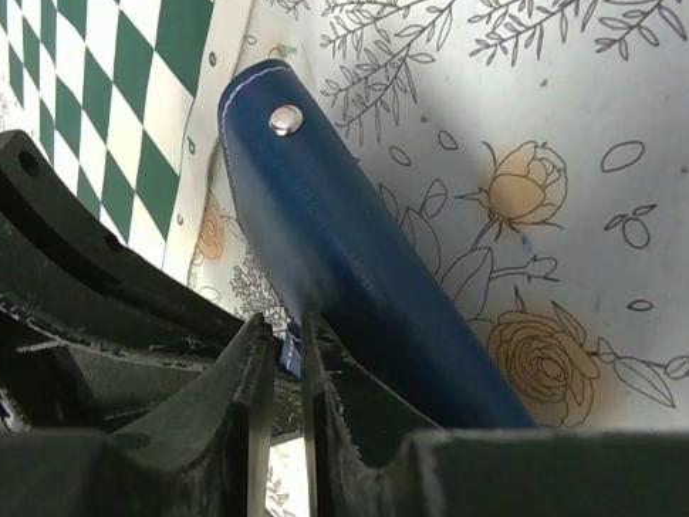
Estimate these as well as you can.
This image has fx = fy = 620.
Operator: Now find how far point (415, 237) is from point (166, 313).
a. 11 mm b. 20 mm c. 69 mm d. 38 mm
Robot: c
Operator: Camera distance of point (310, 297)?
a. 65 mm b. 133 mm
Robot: b
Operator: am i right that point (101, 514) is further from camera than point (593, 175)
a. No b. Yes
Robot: a
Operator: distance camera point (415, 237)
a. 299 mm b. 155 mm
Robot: b
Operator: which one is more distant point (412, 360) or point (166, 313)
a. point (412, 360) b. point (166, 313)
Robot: b
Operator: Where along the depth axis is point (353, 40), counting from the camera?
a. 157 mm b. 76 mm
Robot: a
